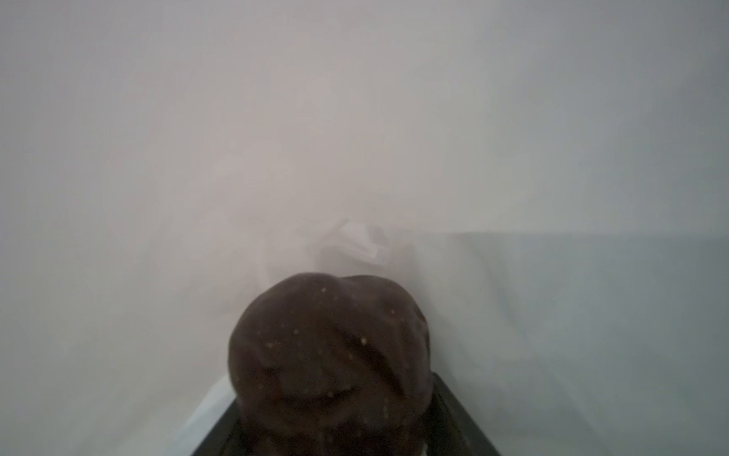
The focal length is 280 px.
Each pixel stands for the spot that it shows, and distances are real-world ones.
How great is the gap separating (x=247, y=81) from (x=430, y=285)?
0.16 metres

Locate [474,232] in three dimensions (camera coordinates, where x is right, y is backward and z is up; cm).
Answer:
(4.5, -12.0, -0.2)

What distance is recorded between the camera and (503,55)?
0.465 feet

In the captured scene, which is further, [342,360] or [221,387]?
[221,387]

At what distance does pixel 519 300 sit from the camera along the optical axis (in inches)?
4.32

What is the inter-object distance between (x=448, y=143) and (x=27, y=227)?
0.27 metres

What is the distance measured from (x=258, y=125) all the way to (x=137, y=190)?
8.5cm

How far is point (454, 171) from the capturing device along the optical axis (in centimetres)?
12.9

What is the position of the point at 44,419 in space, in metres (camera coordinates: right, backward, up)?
(-0.163, -0.131, -0.091)

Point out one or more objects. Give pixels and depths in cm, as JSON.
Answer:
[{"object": "dark round fruit", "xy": [326, 327], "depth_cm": 7.0}]

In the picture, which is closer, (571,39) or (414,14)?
(571,39)

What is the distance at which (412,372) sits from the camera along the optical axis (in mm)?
72

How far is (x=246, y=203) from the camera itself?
0.477 feet

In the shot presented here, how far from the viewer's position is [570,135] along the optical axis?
0.407 ft

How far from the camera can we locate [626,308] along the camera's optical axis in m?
0.10

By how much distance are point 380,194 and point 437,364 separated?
0.07 metres

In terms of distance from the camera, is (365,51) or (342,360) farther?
(365,51)

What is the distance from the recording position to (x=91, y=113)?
7.53 inches
